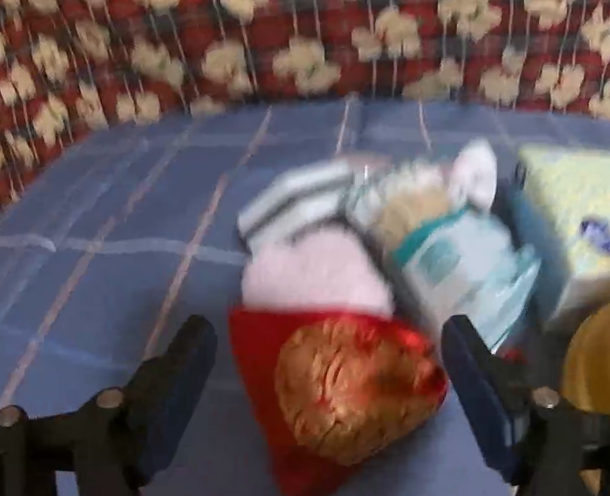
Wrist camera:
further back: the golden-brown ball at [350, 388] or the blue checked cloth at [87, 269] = The blue checked cloth
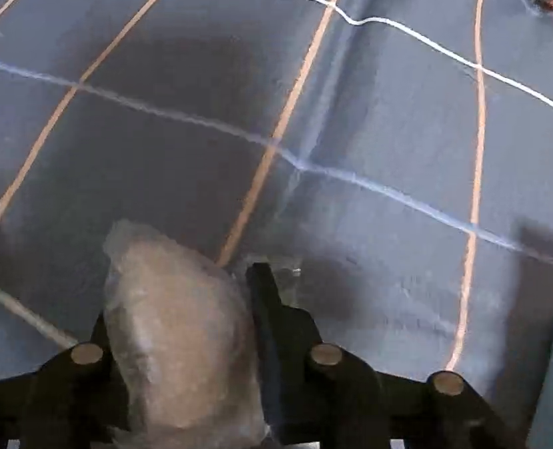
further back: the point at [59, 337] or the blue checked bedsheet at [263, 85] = The blue checked bedsheet at [263, 85]
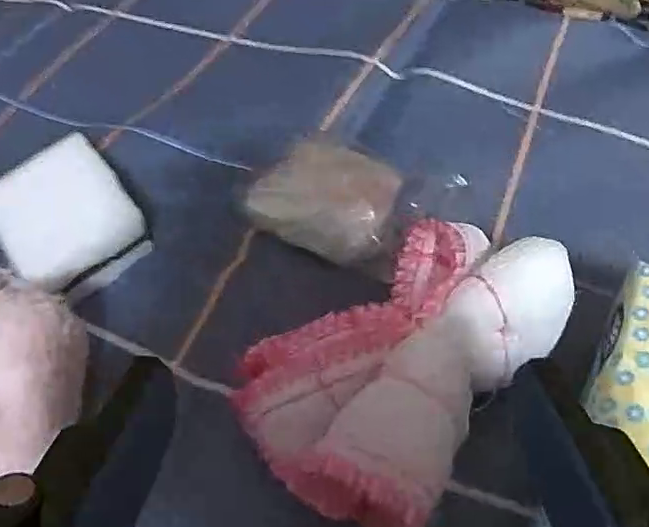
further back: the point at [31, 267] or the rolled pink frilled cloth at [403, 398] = The point at [31, 267]
